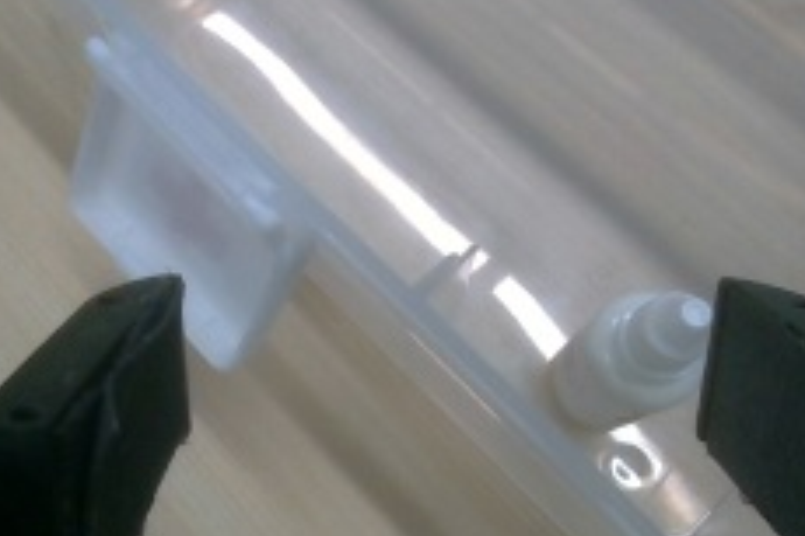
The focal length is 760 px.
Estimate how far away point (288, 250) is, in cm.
16.5
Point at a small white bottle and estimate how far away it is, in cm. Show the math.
Position in the image: (631, 359)
Opposite edges: (614, 305), (655, 413)
Apparent size = sqrt((655 - 614)**2 + (413 - 305)**2) = 116 px
Real size ~ 2.8 cm
Depth = focal length * real size / apparent size = 760 * 2.8 / 116 = 18.3 cm
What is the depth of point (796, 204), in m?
0.260
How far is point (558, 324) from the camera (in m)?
0.249
